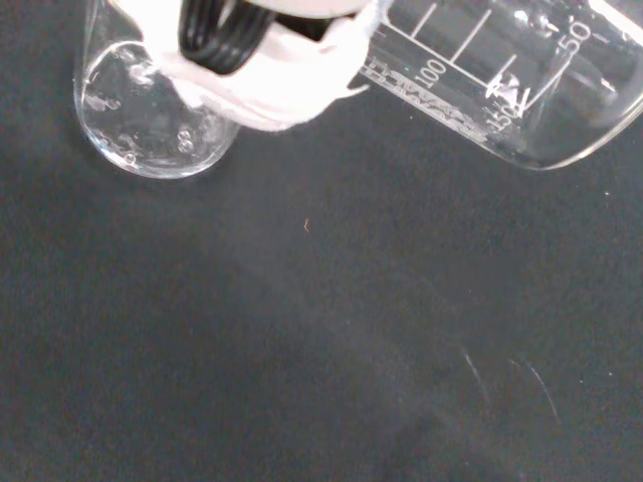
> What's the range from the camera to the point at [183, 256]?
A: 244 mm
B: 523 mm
A: 244 mm
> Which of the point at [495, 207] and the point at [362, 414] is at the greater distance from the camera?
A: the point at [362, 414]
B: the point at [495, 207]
B: the point at [495, 207]
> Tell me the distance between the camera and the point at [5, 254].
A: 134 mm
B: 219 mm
B: 219 mm
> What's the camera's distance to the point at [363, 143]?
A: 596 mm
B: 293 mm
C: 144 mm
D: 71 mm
B: 293 mm
